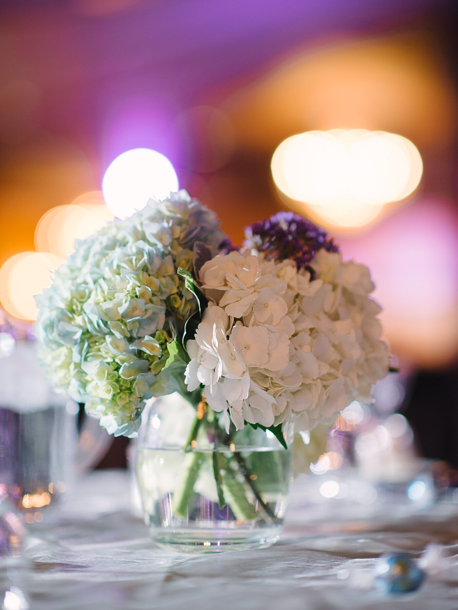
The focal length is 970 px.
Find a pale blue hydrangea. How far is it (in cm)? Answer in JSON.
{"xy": [122, 307], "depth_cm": 60.3}
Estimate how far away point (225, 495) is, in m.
0.637
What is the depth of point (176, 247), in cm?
63.3
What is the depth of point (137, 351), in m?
0.616
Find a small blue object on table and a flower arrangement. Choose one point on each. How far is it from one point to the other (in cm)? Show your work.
Small blue object on table: pixel (397, 574), depth ≈ 53.5 cm
Flower arrangement: pixel (214, 332), depth ≈ 57.9 cm
Offset across the image ≈ 16.7 cm
Depth offset = 57.9 - 53.5 = 4.4 cm
Total distance = sqrt(offset across the image^2 + depth offset^2) = sqrt(16.7^2 + 4.4^2) = 17.3 cm
